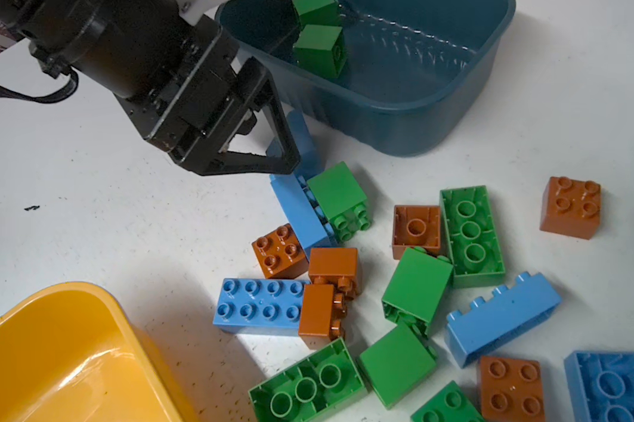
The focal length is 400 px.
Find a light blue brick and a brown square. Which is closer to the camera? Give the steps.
Light blue brick: pixel (259, 307), depth: about 27.0 cm
Brown square: pixel (510, 376), depth: about 22.3 cm
Compare the depths: 22.3 < 27.0
Closer: brown square
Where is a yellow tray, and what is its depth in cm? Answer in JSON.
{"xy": [60, 378], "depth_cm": 28.1}
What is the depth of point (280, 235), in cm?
29.3
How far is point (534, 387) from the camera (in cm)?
21.9
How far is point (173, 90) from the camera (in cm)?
20.6
